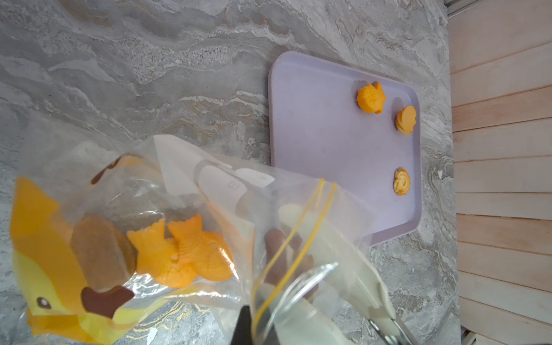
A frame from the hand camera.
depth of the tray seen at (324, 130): 0.29m
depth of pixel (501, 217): 0.55m
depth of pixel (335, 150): 0.31m
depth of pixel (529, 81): 0.50m
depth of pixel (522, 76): 0.51m
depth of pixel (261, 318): 0.08m
